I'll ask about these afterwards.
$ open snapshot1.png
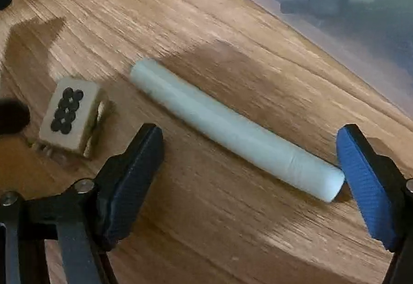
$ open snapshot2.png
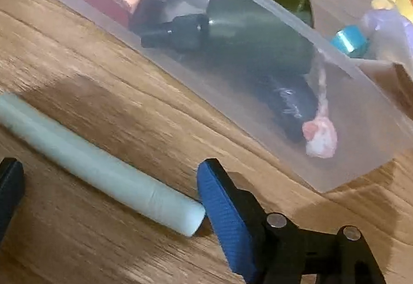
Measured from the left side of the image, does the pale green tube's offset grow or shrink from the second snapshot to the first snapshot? Grow
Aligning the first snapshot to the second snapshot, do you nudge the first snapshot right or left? Left
